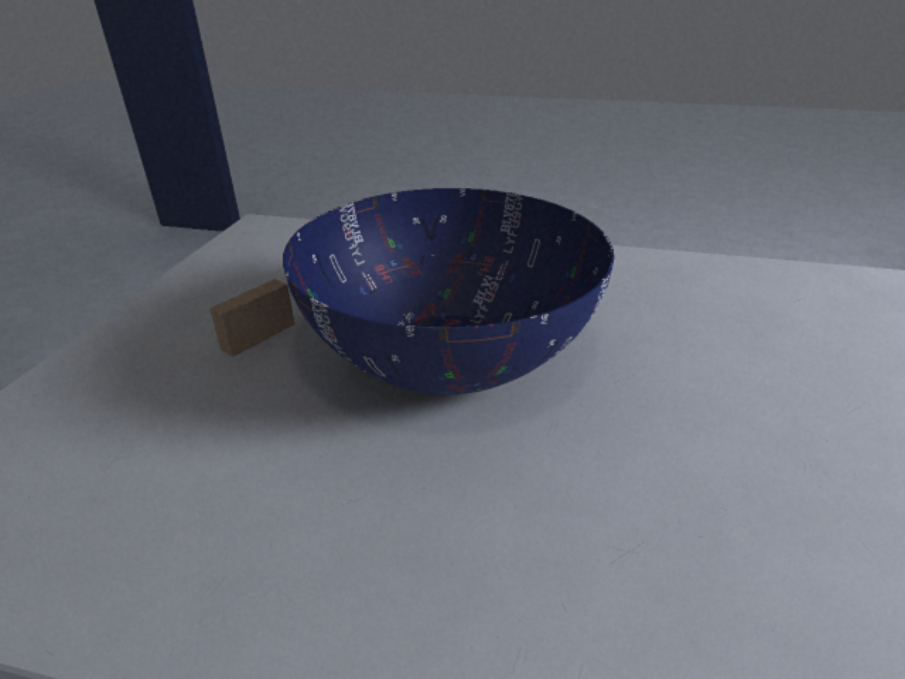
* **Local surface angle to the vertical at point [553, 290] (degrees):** 39 degrees
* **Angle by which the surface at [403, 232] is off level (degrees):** 66 degrees
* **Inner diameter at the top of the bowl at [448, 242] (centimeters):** 24.1 centimetres
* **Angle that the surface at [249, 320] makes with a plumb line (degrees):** 0 degrees
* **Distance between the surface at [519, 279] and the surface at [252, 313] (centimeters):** 23.6 centimetres
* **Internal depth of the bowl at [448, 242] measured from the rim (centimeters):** 10.0 centimetres
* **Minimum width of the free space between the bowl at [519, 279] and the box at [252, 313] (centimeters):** 4.2 centimetres
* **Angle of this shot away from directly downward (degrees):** 57 degrees
